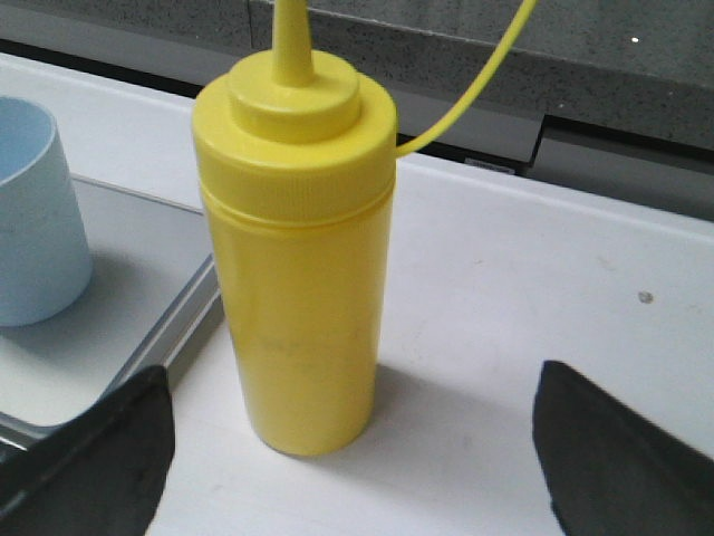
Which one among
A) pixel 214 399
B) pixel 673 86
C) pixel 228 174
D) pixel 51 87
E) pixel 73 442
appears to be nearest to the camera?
pixel 73 442

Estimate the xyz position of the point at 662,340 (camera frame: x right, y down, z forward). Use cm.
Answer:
(17.2, 4.7, 31.0)

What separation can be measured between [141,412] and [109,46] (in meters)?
0.471

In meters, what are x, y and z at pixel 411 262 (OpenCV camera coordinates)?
(0.036, 0.005, 0.346)

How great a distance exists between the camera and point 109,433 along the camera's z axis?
0.087m

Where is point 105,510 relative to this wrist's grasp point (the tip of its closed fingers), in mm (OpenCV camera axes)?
(-41, 8, -31)

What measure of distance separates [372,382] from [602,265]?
190 millimetres

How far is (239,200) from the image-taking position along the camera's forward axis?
0.148m

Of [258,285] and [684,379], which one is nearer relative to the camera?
[258,285]

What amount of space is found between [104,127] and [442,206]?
27.3cm

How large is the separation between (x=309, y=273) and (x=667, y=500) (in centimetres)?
10.8

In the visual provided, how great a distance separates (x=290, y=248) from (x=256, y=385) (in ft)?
0.275

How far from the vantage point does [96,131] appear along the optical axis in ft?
1.429

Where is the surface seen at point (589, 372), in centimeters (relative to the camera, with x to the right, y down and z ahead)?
(12.5, 6.2, 29.3)

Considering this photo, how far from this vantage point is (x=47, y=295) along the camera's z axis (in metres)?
0.247

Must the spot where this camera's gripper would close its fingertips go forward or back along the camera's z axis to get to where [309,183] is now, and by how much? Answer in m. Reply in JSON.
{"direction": "forward", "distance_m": 0.025}

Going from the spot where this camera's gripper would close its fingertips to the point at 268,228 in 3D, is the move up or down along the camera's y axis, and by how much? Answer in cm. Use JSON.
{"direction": "up", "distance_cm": 3.9}

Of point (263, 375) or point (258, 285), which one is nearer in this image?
point (258, 285)

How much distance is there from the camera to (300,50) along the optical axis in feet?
0.469

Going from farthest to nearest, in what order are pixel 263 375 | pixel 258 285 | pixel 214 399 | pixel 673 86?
pixel 673 86 > pixel 214 399 > pixel 263 375 > pixel 258 285

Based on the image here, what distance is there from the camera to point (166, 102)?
0.470 metres

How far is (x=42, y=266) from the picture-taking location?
0.770ft

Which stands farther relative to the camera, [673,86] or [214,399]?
[673,86]

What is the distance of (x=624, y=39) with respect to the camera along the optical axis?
1.196 ft

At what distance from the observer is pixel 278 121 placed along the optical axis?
141mm

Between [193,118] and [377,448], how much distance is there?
0.174 meters

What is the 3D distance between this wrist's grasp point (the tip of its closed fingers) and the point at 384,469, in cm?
14.9
